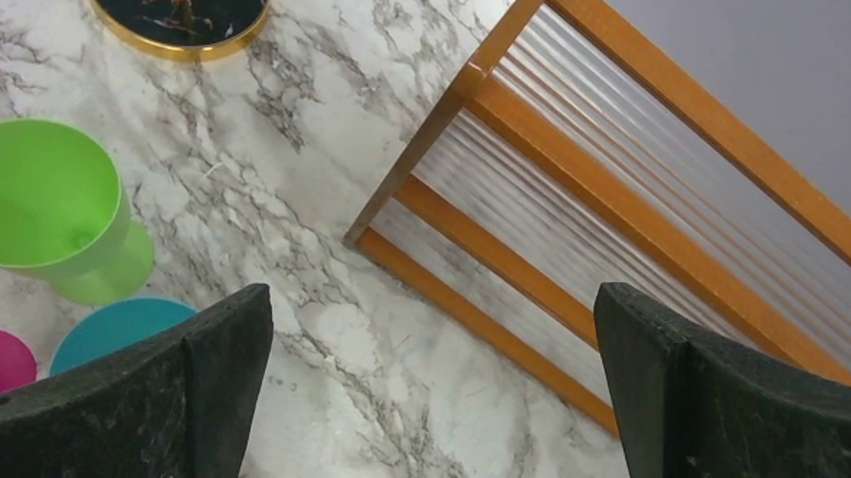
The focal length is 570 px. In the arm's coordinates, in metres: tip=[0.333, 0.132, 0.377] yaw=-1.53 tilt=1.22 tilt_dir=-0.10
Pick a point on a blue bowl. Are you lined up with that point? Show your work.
Blue bowl: at (127, 321)
Spot straight below the gripper: (292, 370)
Offset right in the picture ≈ -0.102 m
Offset up in the picture ≈ 0.014 m
Picture right, in the arm's axes = (cos(yaw), sin(yaw)) = (cos(-1.53), sin(-1.53)) = (0.041, -0.999)
Picture up, in the arm's axes = (-sin(yaw), cos(yaw)) = (0.999, 0.041)
Move = offset right * picture right + offset up * picture up = -0.102 * (0.041, -0.999) + 0.014 * (0.999, 0.041) = (0.010, 0.102) m
Target = tip + move = (0.333, 0.132) + (0.010, 0.102) = (0.343, 0.234) m
Distance to move = sqrt(0.010^2 + 0.102^2) = 0.102 m
Lined up (within 0.02 m)? 0.102 >= 0.02, so no
